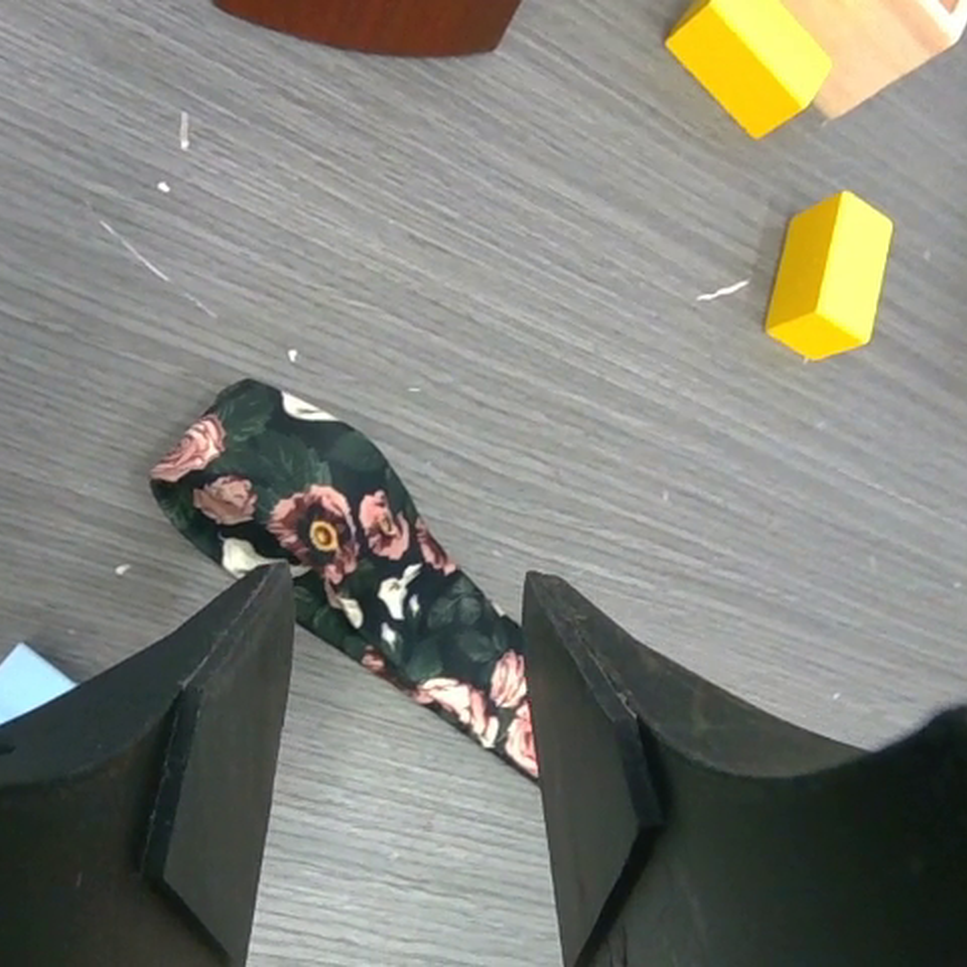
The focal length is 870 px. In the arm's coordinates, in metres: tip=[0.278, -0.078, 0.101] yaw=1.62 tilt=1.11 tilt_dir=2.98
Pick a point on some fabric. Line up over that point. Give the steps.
Fabric: at (279, 488)
Where the gripper would land: (270, 614)
Gap right in the image ≈ -0.010 m
Gap up in the image ≈ 0.026 m
Image right, in the arm's axes = (cos(yaw), sin(yaw)) = (cos(1.62), sin(1.62)) = (-0.049, 0.999)
Image up, in the arm's axes = (-sin(yaw), cos(yaw)) = (-0.999, -0.049)
Move = gap right · image right + gap up · image up = -0.010 · (-0.049, 0.999) + 0.026 · (-0.999, -0.049) = (-0.025, -0.011) m
New position = tip + move = (0.278, -0.078) + (-0.025, -0.011) = (0.253, -0.089) m
Distance to move = √((-0.025)² + (-0.011)²) = 0.027 m
Lined up already (within 0.02 m)? 0.027 ≥ 0.02, so no
